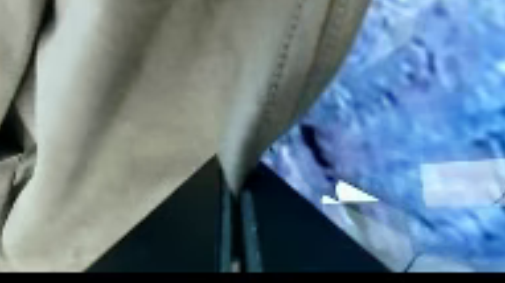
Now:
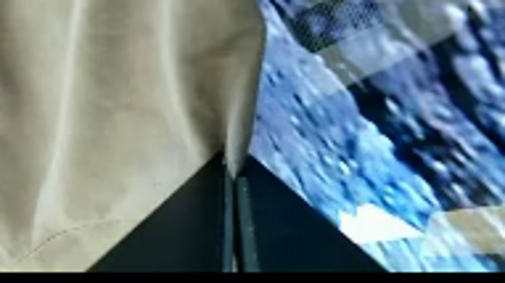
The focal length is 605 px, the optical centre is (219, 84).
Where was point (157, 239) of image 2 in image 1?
on the gripper
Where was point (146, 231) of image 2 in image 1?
on the gripper
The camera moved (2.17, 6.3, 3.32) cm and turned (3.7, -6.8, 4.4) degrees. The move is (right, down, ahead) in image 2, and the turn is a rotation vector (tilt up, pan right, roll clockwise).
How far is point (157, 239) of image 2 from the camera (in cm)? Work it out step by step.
Match in image 1: it moves with the camera, so can't triangulate
Estimated depth ≈ 11.2 cm
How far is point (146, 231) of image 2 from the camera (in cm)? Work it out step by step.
Match in image 1: it moves with the camera, so can't triangulate
Estimated depth ≈ 11.6 cm
